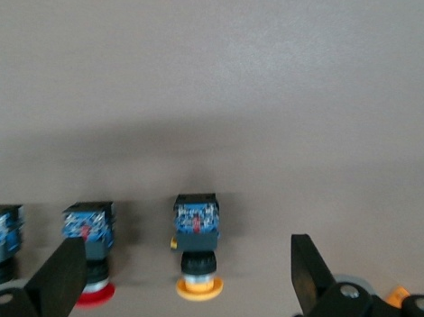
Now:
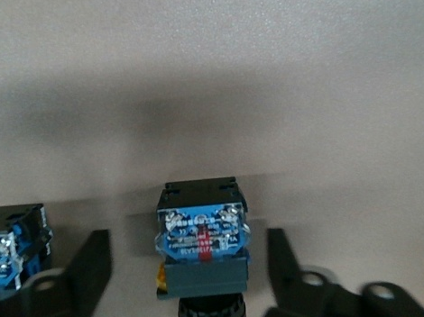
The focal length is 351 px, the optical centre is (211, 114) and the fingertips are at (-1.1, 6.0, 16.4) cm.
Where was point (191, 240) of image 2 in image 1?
[190, 221]
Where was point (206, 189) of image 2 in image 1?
[199, 198]
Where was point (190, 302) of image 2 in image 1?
[188, 253]
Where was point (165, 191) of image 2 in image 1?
[178, 197]
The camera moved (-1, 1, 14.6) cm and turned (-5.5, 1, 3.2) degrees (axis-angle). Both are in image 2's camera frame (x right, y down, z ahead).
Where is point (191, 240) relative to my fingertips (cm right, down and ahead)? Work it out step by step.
Same point in image 1: (190, 221)
Lens distortion: small
With the camera's turn undone = (190, 221) rotated by (5.5, -1, -3.2) degrees = (189, 186)
Parallax in y = 186 − 240 = -54 px
Pixels from centre = 186 − 114 = 72 px
Depth = (focal length × move down − pixels from centre × move ahead) ÷ parallax = (351 × 1 − 72 × 14.6) ÷ (-54) = (351 − 1051.2) ÷ (-54) = -700.2 ÷ (-54) = 13.0 cm
Right of the camera = (x − centre x) × depth ÷ focal length = (191 − 211) × 13.0 ÷ 351 = -0.7 cm
Down from the camera = (y − centre y) × depth ÷ focal length = (240 − 114) × 13.0 ÷ 351 = 4.7 cm
Offset = (right, down, depth) − fingertips = (-0.7, 4.7, 13.0) − (-1.1, 6.0, 16.4) = (0.4, -1.3, -3.4) cm
Between the fingers? maybe
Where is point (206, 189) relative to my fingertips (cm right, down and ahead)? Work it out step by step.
Same point in image 1: (199, 198)
Lens distortion: small
With the camera's turn undone = (199, 198) rotated by (5.5, -1, -3.2) degrees = (197, 164)
Parallax in y = 164 − 189 = -25 px
Pixels from centre = 164 − 114 = 50 px
Depth = (focal length × move down − pixels from centre × move ahead) ÷ parallax = (351 × 1 − 50 × 14.6) ÷ (-25) = (351 − 730) ÷ (-25) = -379 ÷ (-25) = 15.2 cm
Right of the camera = (x − centre x) × depth ÷ focal length = (206 − 211) × 15.2 ÷ 351 = -0.2 cm
Down from the camera = (y − centre y) × depth ÷ focal length = (189 − 114) × 15.2 ÷ 351 = 3.2 cm
Offset = (right, down, depth) − fingertips = (-0.2, 3.2, 15.2) − (-1.1, 6.0, 16.4) = (0.9, -2.8, -1.2) cm
Between the fingers? no
